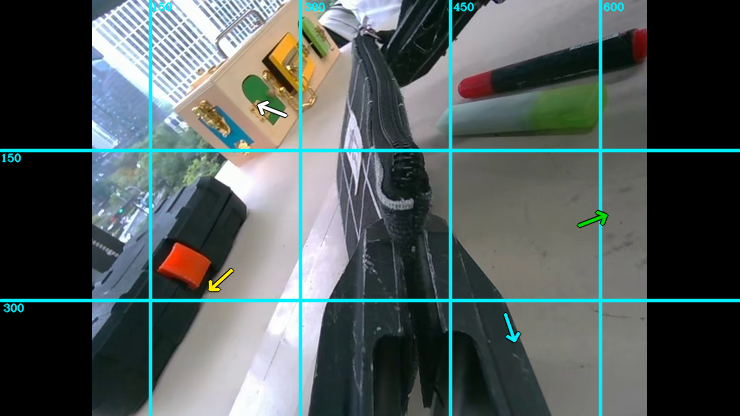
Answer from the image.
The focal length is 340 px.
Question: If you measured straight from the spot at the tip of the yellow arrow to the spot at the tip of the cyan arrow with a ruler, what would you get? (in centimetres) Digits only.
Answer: 31.1

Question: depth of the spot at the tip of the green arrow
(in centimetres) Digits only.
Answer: 14.1

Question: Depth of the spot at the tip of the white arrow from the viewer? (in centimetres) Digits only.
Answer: 45.0

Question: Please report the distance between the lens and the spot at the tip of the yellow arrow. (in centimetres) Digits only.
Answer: 31.4

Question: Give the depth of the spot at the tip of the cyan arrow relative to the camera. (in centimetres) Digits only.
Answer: 6.0

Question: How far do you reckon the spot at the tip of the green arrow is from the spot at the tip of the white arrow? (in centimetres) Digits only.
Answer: 41.9

